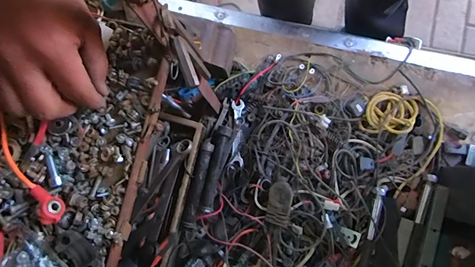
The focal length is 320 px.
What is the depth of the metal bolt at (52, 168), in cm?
28.6
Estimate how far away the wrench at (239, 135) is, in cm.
69.6
